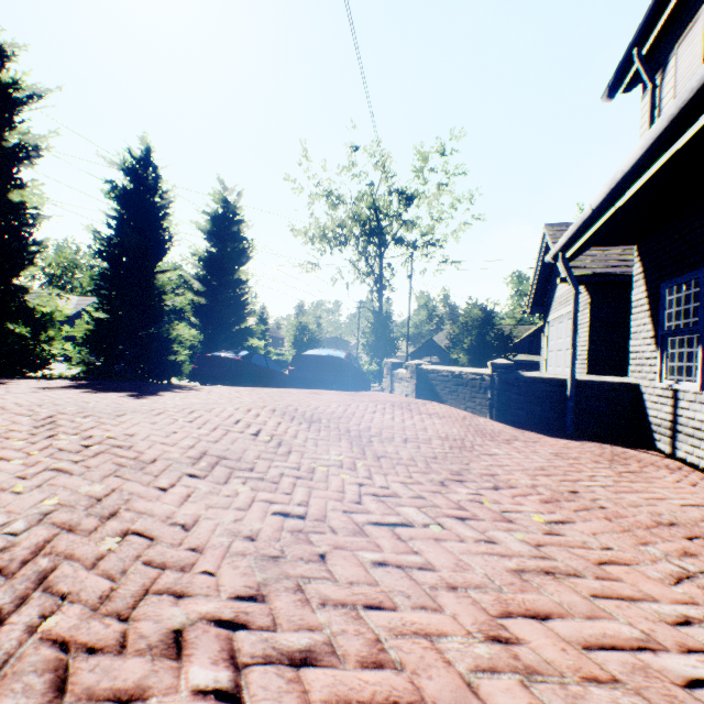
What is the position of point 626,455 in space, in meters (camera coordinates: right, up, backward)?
(3.89, -1.47, -4.98)

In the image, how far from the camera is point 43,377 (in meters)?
9.84

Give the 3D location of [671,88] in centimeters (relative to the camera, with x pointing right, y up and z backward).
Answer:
(505, 416, -556)

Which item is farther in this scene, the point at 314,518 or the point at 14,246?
the point at 14,246

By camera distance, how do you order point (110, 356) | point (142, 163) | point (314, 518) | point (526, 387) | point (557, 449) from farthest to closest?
point (142, 163), point (110, 356), point (526, 387), point (557, 449), point (314, 518)

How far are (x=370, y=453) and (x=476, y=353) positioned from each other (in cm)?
1774

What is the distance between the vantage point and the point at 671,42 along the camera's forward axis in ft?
18.5

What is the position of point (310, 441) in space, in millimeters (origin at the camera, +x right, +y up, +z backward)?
(-503, -1092, -4289)

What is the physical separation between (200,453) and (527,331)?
47.0 meters

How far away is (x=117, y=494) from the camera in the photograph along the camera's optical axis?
2.59 m

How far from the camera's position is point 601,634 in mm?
1618

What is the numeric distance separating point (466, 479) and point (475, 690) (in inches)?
92.0

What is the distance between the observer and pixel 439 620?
5.34 feet

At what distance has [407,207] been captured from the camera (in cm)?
3203

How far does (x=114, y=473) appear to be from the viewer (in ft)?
9.65

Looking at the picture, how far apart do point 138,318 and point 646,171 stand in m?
17.1

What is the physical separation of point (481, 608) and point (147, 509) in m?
2.15

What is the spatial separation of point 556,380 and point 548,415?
0.67 metres

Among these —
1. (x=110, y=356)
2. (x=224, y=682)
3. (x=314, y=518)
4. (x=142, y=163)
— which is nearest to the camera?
(x=224, y=682)

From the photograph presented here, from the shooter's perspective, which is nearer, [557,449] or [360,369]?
[557,449]

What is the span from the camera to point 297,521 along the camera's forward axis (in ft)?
7.98

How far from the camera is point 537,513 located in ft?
9.37

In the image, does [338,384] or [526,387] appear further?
[338,384]
